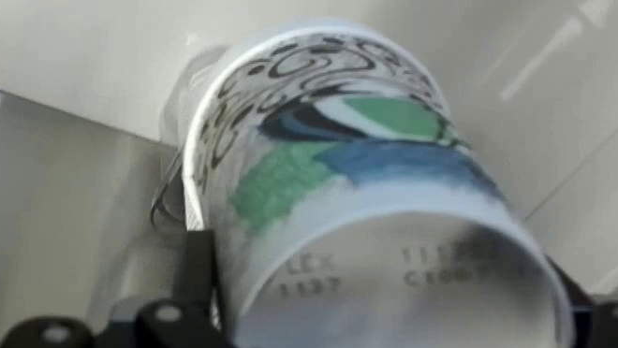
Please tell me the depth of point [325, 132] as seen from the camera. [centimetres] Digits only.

14.0

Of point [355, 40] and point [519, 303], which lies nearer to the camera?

point [519, 303]

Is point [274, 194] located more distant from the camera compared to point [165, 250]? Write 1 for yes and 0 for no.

0

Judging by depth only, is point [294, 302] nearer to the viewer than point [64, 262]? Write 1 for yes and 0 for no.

1

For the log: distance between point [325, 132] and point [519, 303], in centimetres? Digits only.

4.8

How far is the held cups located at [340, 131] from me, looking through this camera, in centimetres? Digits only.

13.8

